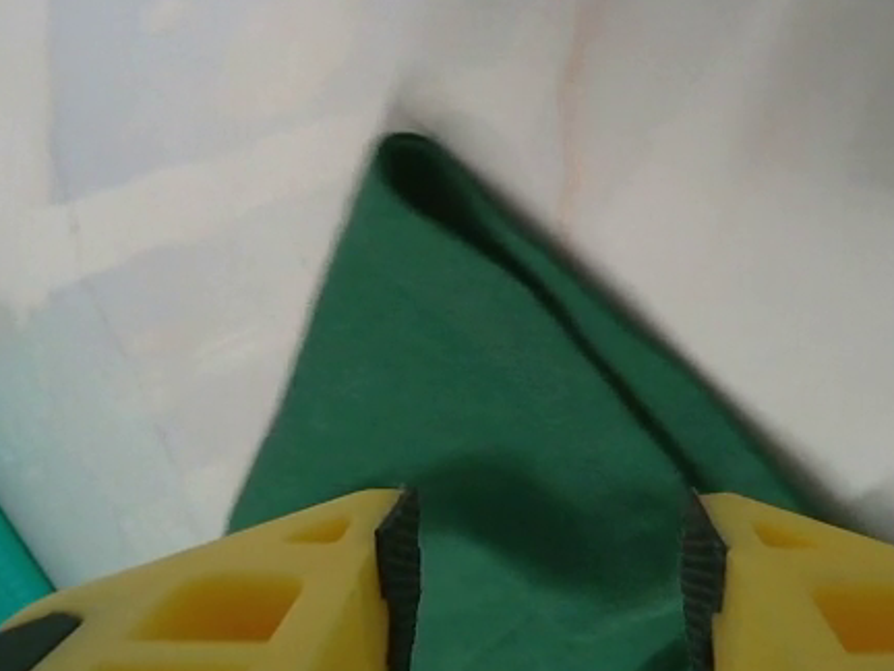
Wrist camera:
Distance of the green cloth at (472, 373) from the gripper fingertips?
A) 5 centimetres
B) 10 centimetres
B) 10 centimetres
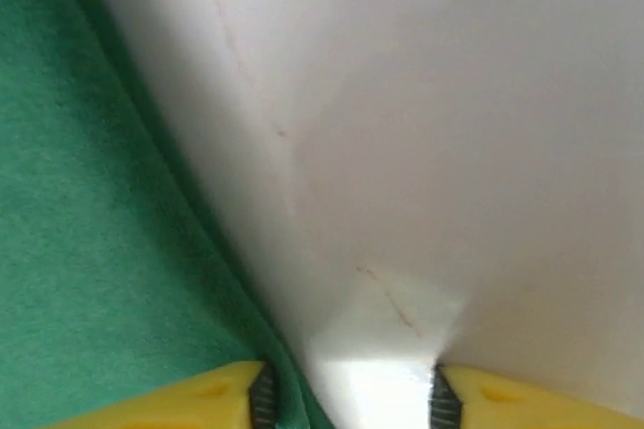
Distance of the green cloth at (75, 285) from the gripper fingertips?
A) 9 centimetres
B) 5 centimetres
C) 2 centimetres
D) 3 centimetres
B) 5 centimetres
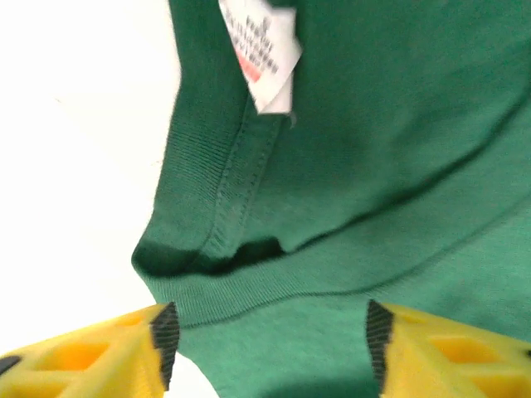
Distance of the white size label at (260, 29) from the gripper fingertips?
A) 8 centimetres
B) 4 centimetres
A) 8 centimetres
